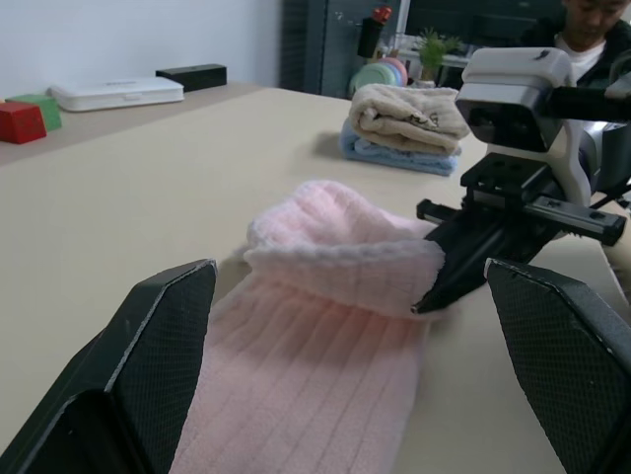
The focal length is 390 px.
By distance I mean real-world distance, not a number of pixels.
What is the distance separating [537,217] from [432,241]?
57 mm

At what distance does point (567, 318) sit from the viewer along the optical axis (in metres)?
0.070

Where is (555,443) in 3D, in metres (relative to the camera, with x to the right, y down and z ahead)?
(0.045, 0.039, 0.072)

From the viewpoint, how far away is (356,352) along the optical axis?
21.3cm

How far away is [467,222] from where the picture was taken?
0.213 meters

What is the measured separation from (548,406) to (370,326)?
0.513 ft

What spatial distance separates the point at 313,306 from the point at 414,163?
32.4cm

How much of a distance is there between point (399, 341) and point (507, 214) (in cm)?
9.2

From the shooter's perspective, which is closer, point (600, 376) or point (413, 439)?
point (600, 376)

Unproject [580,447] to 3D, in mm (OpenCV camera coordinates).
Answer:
(45, 36, 65)

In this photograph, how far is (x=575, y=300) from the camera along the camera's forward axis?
7.0cm

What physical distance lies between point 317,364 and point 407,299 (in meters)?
0.058

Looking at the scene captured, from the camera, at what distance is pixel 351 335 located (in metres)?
0.223

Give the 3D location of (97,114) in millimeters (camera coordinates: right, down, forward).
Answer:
(-343, -196, 607)

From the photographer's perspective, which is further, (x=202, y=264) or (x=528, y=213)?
(x=528, y=213)

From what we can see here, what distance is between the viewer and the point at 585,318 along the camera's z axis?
0.218 ft

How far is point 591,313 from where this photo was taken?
6.7cm

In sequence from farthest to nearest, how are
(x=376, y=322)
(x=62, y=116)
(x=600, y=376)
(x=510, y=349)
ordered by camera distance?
(x=62, y=116) → (x=376, y=322) → (x=510, y=349) → (x=600, y=376)

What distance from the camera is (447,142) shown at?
1.556 feet

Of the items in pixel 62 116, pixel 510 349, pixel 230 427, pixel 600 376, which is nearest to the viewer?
pixel 600 376

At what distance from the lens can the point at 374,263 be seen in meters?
0.184

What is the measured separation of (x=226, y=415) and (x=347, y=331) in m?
0.082
